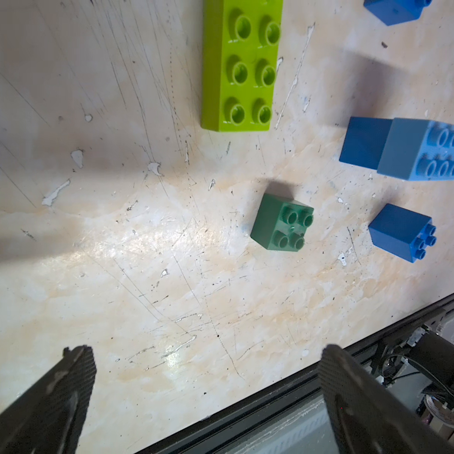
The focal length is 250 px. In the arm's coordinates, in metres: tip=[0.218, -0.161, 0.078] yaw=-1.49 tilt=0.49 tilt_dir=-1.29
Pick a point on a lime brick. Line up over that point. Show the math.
Lime brick: at (241, 66)
Spot straight below the gripper: (150, 268)
Gap right in the image ~ 0.042 m
Gap up in the image ~ 0.099 m
Image right, in the arm's axes = (cos(yaw), sin(yaw)) = (cos(-1.49), sin(-1.49)) = (0.081, -0.997)
Image up, in the arm's axes = (-sin(yaw), cos(yaw)) = (0.997, 0.081)
Move = gap right * image right + gap up * image up = 0.042 * (0.081, -0.997) + 0.099 * (0.997, 0.081) = (0.102, -0.034) m
Target = tip + move = (0.218, -0.161) + (0.102, -0.034) = (0.320, -0.195) m
Distance to move = sqrt(0.102**2 + (-0.034)**2) = 0.108 m
Lined up to begin with (within 0.02 m)? 0.108 >= 0.02, so no
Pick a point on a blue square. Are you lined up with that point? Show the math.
Blue square: at (363, 143)
Spot straight below the gripper: (150, 268)
Gap right in the image ~ 0.155 m
Gap up in the image ~ 0.062 m
Image right, in the arm's axes = (cos(yaw), sin(yaw)) = (cos(-1.49), sin(-1.49)) = (0.081, -0.997)
Image up, in the arm's axes = (-sin(yaw), cos(yaw)) = (0.997, 0.081)
Move = gap right * image right + gap up * image up = 0.155 * (0.081, -0.997) + 0.062 * (0.997, 0.081) = (0.074, -0.150) m
Target = tip + move = (0.218, -0.161) + (0.074, -0.150) = (0.292, -0.311) m
Distance to move = sqrt(0.074**2 + (-0.150)**2) = 0.167 m
Lined up (within 0.02 m)? 0.167 >= 0.02, so no
